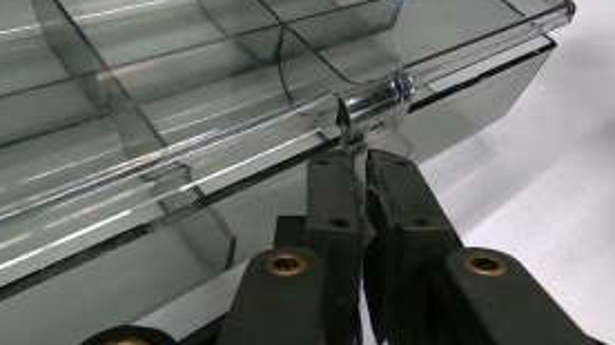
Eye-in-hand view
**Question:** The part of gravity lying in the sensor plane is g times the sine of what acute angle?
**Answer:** 43 degrees.

